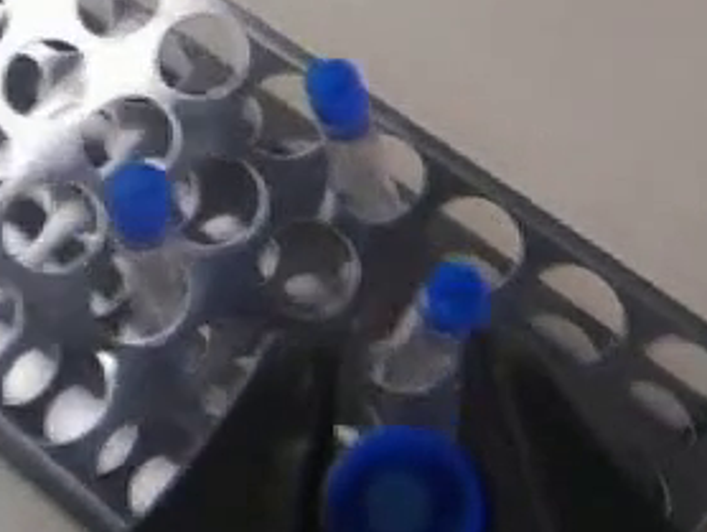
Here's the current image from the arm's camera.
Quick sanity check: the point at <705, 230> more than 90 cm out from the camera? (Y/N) N
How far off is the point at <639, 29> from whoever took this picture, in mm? 388 mm or so.
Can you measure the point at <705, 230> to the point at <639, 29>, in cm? I get 6.9 cm.
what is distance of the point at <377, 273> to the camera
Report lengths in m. Looks like 0.277 m.
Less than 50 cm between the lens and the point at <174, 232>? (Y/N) Y
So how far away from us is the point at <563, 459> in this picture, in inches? The point at <563, 459> sits about 3.7 in away.
